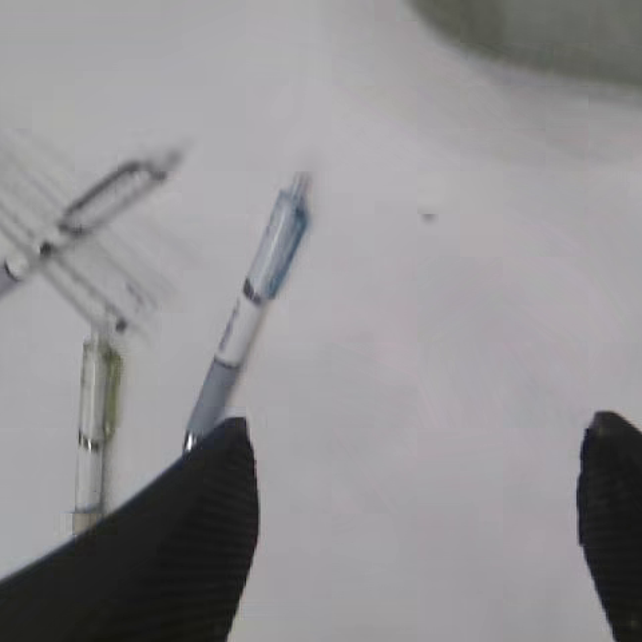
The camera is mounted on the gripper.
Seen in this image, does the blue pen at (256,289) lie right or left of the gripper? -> Left.
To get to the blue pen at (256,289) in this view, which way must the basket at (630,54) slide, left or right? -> Left.
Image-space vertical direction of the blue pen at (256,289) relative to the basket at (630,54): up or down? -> Down.
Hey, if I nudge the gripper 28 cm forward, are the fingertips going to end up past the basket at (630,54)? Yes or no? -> Yes.
